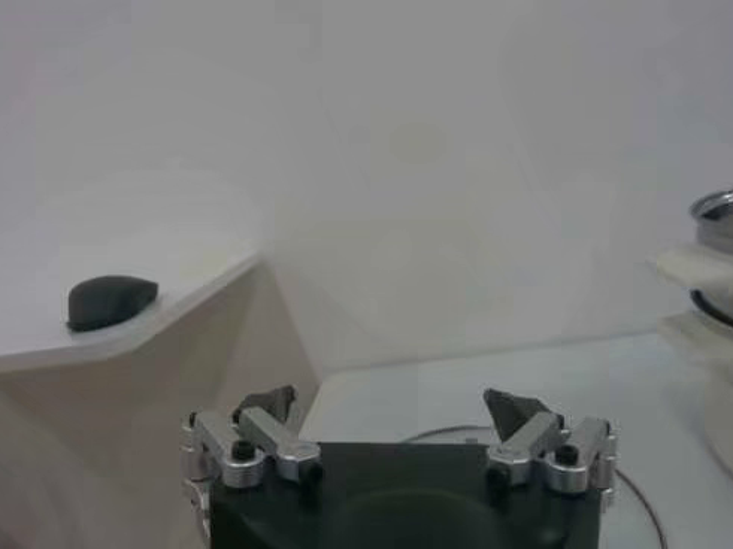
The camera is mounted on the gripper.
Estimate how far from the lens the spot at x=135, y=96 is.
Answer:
Maybe 0.687 m.
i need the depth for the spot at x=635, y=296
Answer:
Around 0.669 m.
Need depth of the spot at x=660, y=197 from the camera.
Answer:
Maybe 0.630 m.
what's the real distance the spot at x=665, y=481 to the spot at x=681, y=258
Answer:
Close to 0.198 m.
